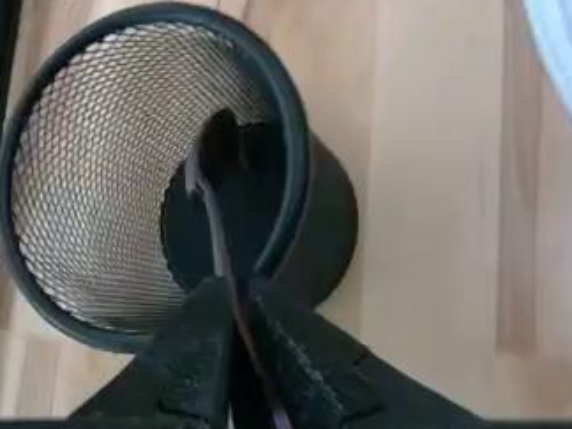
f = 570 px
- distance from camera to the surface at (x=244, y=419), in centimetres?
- The camera is 9 centimetres from the surface at (x=244, y=419).
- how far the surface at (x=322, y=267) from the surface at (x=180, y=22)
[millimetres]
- ~96 millimetres
